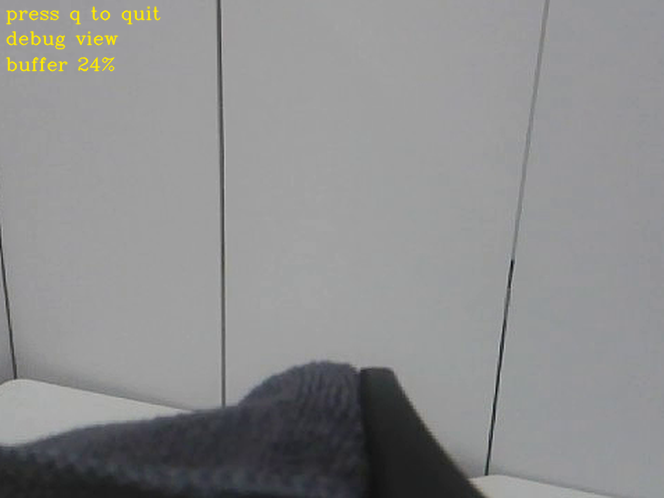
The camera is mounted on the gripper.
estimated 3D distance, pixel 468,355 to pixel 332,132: 10.5 inches
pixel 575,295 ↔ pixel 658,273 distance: 3.0 inches
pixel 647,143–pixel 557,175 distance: 3.1 inches
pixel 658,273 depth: 25.2 inches
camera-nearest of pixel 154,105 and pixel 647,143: pixel 647,143
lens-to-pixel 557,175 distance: 25.0 inches
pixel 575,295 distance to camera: 26.3 inches
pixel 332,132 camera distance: 26.6 inches
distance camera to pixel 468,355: 28.3 inches
